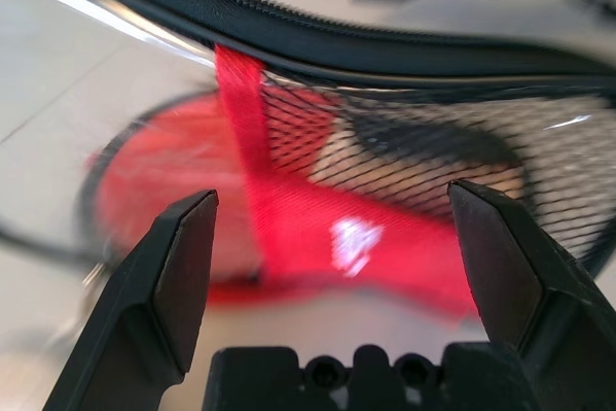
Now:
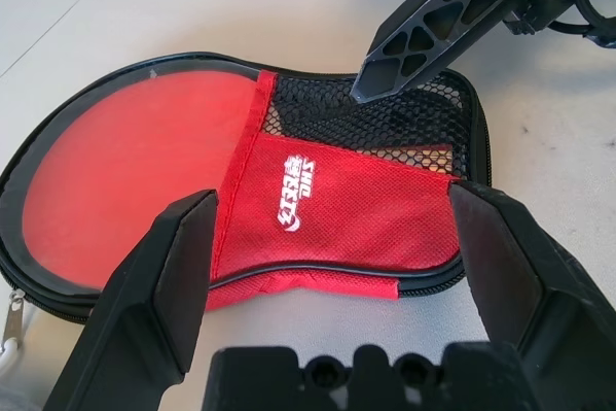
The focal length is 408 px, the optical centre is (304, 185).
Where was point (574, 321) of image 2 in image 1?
on the gripper
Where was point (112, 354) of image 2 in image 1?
on the gripper
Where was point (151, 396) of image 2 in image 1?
on the gripper
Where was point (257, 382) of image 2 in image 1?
on the gripper
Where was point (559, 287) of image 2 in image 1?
on the gripper
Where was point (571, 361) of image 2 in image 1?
on the gripper
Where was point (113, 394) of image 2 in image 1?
on the gripper
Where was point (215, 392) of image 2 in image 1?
on the gripper
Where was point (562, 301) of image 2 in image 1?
on the gripper
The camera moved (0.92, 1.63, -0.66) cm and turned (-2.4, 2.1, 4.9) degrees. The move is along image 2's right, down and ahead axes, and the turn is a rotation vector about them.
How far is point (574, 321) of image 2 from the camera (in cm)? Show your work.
Match in image 1: it moves with the camera, so can't triangulate
Depth ≈ 7.5 cm
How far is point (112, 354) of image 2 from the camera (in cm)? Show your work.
Match in image 1: it moves with the camera, so can't triangulate
Depth ≈ 7.2 cm
